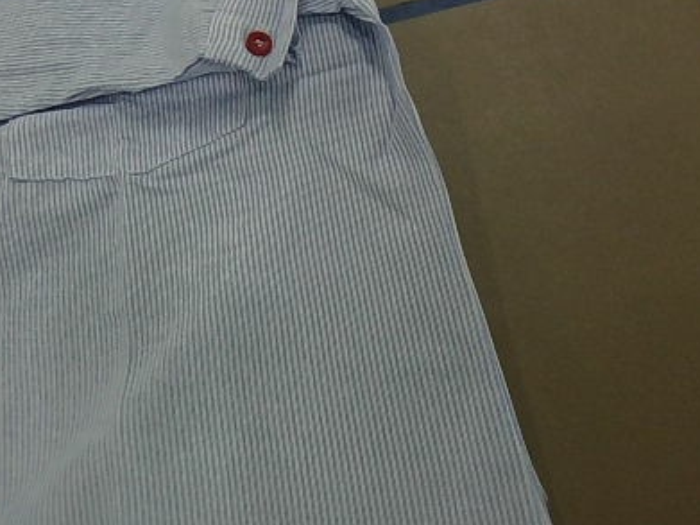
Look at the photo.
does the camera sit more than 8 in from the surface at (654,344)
Yes.

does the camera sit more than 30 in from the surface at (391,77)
No.

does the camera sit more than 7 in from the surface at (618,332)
Yes.

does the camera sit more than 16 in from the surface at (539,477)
No.

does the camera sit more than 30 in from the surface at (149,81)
No.

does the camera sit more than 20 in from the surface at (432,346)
No.

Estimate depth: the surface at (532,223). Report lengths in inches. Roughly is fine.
~14 in.

